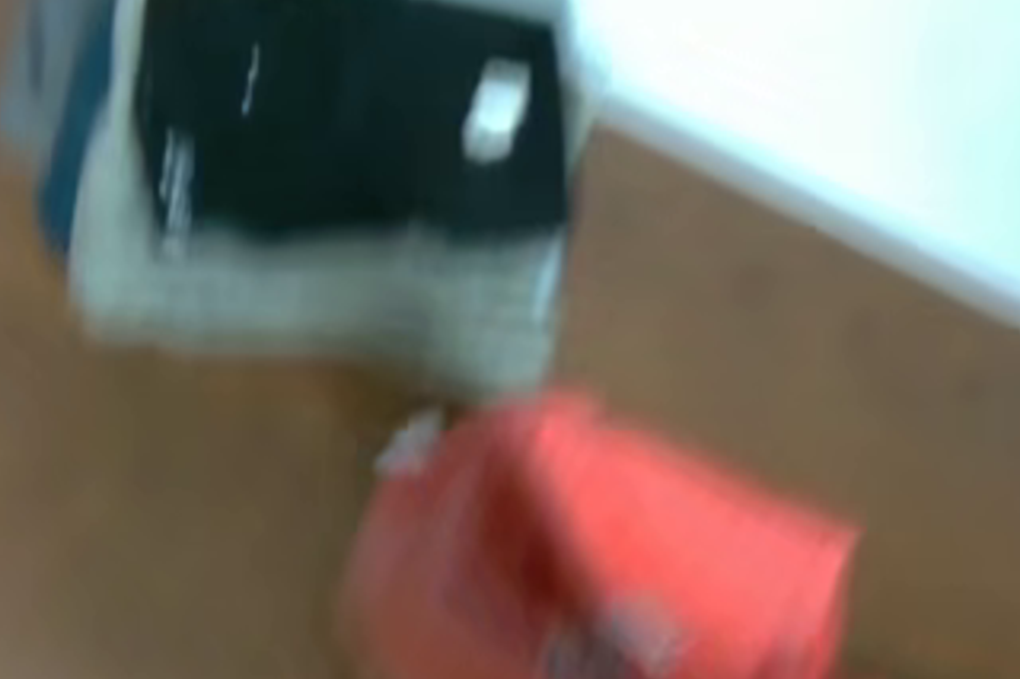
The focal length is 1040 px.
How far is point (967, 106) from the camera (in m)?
0.706
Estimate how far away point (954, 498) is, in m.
0.725
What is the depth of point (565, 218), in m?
0.594
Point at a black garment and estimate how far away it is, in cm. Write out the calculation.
Location: (310, 71)
Edge pixels: (138, 95), (559, 90)
Size in the image = sqrt((559 - 138)^2 + (95 - 90)^2) = 421 px
True size ≈ 22.0 cm
Distance = focal length * true size / size in the image = 1040 * 22.0 / 421 = 54.3 cm
